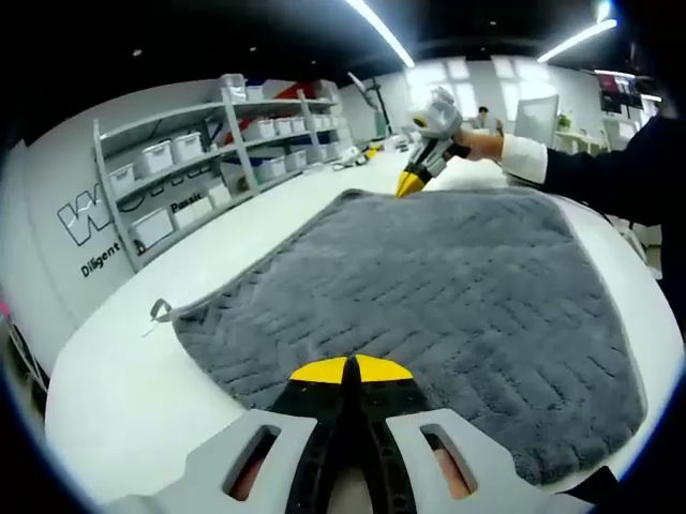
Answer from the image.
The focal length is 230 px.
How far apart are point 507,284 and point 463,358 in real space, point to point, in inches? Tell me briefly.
Between point 507,284 and point 463,358, the distance is 2.8 in.

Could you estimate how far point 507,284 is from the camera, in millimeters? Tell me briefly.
Point 507,284 lies at roughly 134 mm from the camera.

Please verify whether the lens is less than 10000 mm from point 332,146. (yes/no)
yes

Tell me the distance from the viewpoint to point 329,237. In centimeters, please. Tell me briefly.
From the viewpoint of this photo, point 329,237 is 26.9 cm away.

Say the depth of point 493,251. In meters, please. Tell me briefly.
In this image, the depth of point 493,251 is roughly 0.167 m.

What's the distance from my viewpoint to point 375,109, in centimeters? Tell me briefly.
The distance from the camera to point 375,109 is 184.0 cm.

